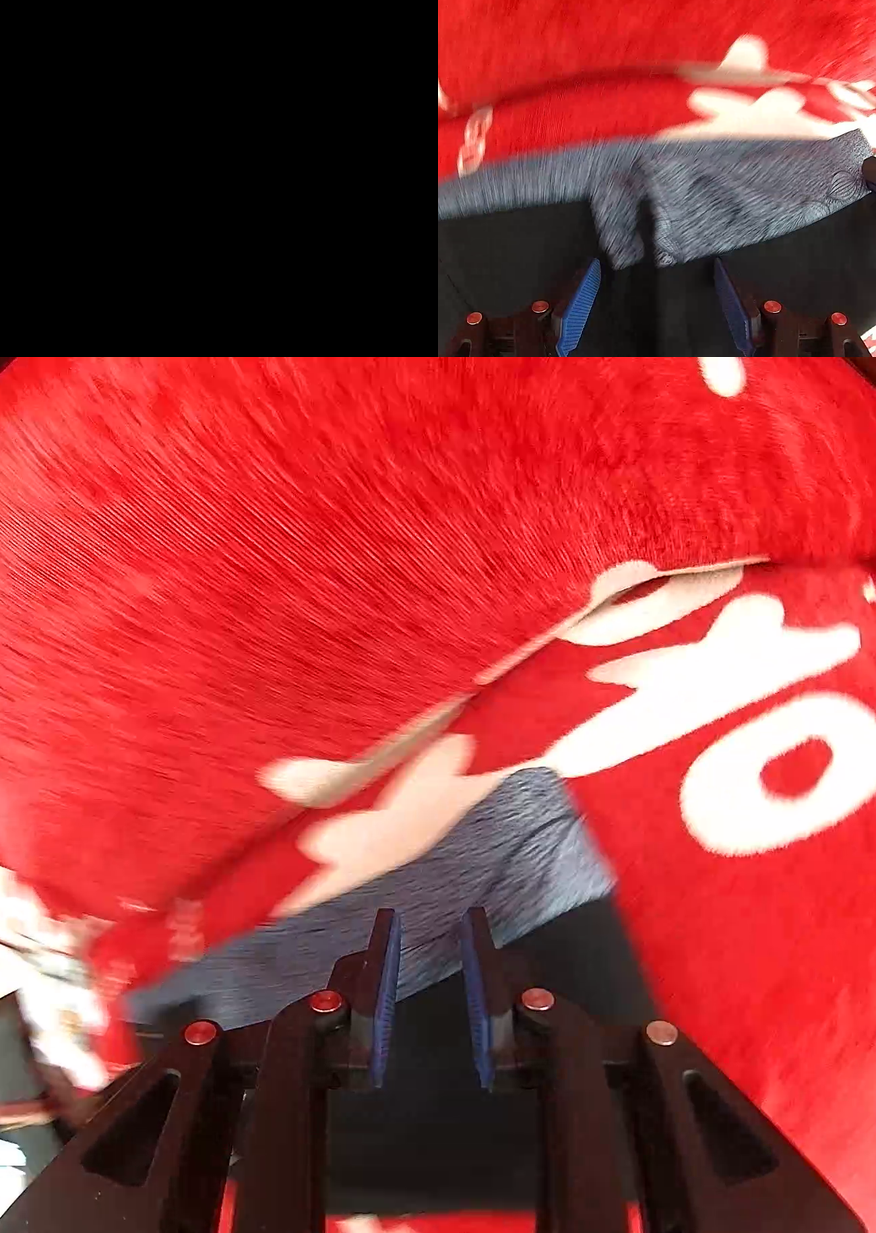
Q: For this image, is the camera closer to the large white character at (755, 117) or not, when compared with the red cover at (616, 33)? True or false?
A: false
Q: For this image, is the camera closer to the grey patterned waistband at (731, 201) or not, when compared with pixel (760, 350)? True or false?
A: false
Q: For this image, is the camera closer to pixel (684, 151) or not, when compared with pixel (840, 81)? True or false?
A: true
